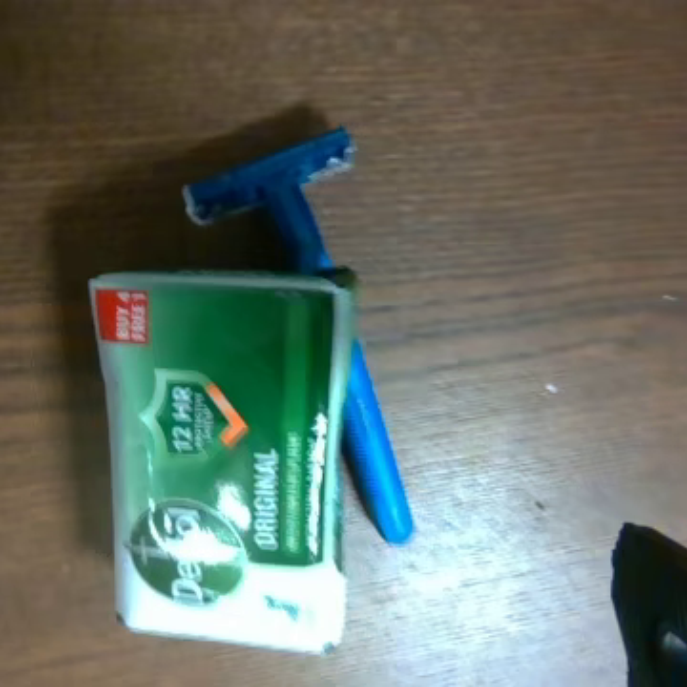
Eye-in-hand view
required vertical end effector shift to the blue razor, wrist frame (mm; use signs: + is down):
-44
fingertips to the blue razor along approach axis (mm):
80
